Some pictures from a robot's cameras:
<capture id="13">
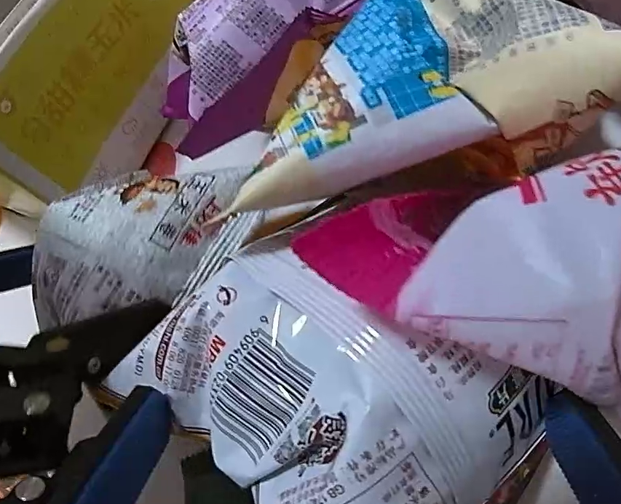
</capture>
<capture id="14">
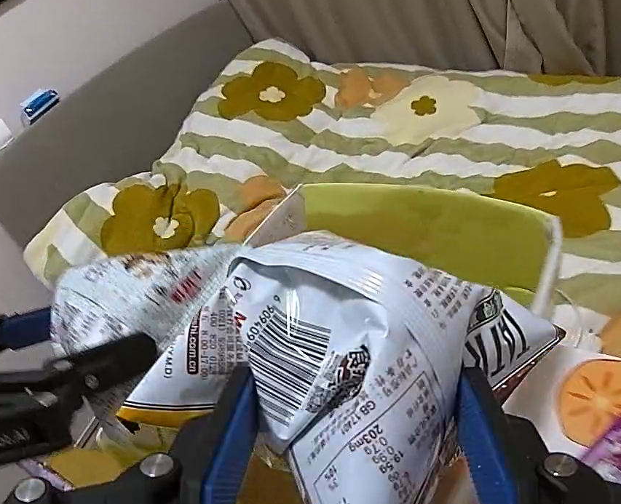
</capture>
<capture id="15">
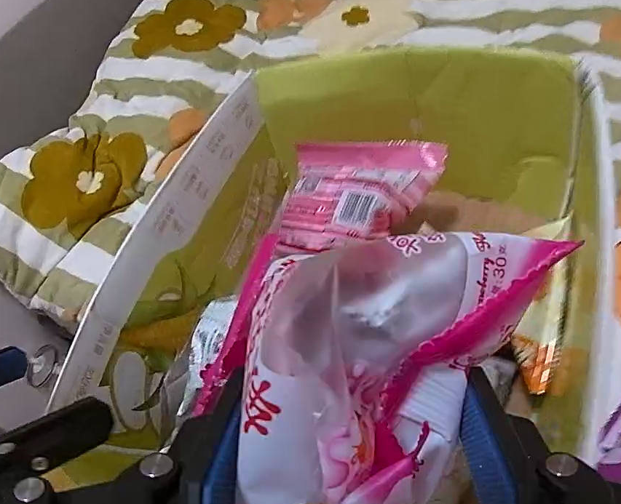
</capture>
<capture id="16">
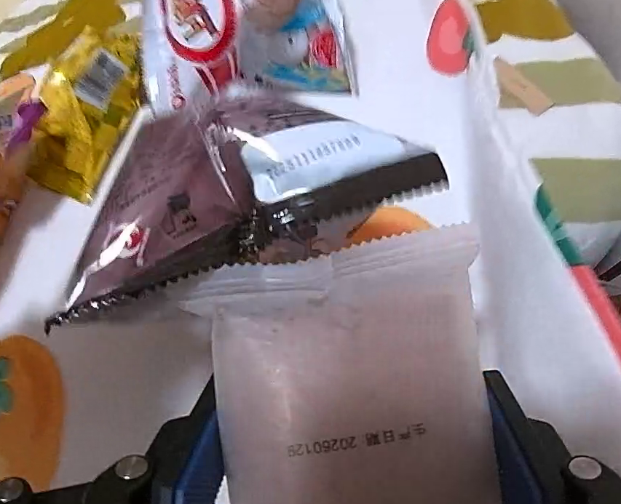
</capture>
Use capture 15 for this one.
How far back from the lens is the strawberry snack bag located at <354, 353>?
102 millimeters, roughly.
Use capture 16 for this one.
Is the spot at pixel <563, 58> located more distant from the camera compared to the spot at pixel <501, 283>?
Yes.
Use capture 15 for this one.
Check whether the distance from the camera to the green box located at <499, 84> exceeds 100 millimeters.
Yes.
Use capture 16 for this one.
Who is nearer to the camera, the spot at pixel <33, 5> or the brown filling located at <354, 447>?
That's the brown filling located at <354, 447>.
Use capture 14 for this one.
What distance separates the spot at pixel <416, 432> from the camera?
Approximately 95 millimeters.
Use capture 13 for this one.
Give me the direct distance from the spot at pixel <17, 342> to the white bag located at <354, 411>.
Best guess: 289 millimeters.
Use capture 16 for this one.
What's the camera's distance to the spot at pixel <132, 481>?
71 millimeters.
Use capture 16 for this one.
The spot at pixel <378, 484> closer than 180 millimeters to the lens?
Yes.
